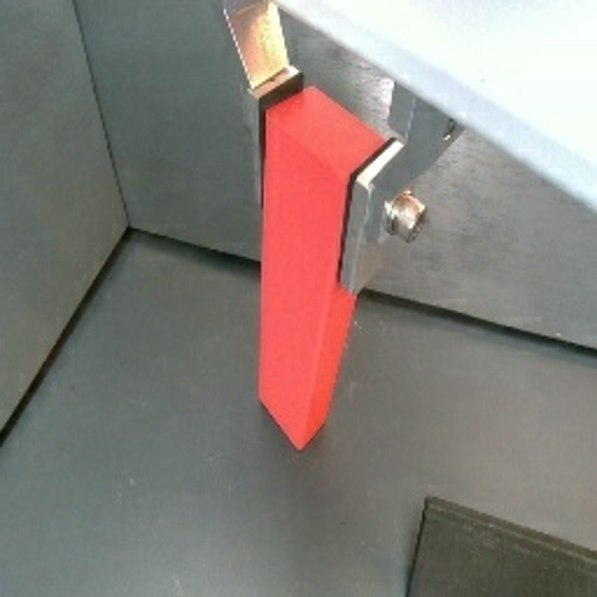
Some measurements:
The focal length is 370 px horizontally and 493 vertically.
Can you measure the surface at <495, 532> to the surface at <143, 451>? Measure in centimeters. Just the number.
19.7
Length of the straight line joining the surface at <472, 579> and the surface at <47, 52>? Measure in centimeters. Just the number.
39.5
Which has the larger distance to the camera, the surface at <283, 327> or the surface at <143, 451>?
surface at <143, 451>
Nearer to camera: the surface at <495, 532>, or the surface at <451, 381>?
surface at <495, 532>
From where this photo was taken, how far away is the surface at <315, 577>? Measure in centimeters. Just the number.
19.3
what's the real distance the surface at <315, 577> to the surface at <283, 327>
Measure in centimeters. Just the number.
10.1
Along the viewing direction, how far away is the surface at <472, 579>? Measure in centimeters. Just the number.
17.5
